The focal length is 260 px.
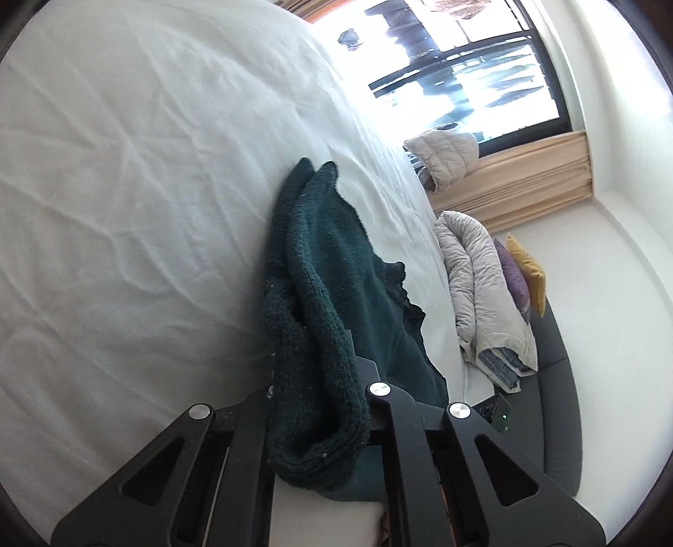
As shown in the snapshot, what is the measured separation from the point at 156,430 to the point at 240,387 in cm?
5.2

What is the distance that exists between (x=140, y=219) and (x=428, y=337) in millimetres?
551

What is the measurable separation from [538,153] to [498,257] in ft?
5.48

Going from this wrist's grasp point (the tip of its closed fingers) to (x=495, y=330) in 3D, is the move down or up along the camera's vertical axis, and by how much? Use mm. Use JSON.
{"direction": "down", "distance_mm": 210}

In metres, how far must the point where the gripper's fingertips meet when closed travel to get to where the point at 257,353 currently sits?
0.04

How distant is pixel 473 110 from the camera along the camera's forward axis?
2.25 meters

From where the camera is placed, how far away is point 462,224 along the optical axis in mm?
1367

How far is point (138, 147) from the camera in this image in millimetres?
96

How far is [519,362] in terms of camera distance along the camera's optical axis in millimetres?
1127

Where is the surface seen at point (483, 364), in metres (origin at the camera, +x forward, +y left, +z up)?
(1.047, -0.745, -0.443)

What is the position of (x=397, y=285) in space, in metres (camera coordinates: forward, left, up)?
(0.363, -0.096, -0.018)

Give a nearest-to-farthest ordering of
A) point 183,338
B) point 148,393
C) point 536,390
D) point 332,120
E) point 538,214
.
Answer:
1. point 148,393
2. point 183,338
3. point 332,120
4. point 536,390
5. point 538,214

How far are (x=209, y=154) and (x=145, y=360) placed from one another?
0.411 feet

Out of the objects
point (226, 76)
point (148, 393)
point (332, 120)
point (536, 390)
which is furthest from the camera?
point (536, 390)

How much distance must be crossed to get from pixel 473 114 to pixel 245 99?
10.548ft

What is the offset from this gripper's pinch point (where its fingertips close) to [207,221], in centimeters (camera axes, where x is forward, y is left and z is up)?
(0.0, 6.7, 6.3)

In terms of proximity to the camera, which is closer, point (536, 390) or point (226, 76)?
point (226, 76)

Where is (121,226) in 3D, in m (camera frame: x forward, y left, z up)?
(0.086, 0.091, 0.021)

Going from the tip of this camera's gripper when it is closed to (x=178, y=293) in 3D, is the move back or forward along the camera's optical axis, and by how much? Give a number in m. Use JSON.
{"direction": "back", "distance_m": 0.025}

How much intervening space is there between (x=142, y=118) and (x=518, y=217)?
3.23 m

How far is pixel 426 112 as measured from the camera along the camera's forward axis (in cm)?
252.6

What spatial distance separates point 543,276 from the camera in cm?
105.3

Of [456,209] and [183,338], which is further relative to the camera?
[456,209]

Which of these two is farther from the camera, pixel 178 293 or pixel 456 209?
pixel 456 209

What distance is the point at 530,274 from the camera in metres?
1.13

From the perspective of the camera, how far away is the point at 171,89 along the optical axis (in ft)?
0.38

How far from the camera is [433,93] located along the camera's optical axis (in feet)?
7.63
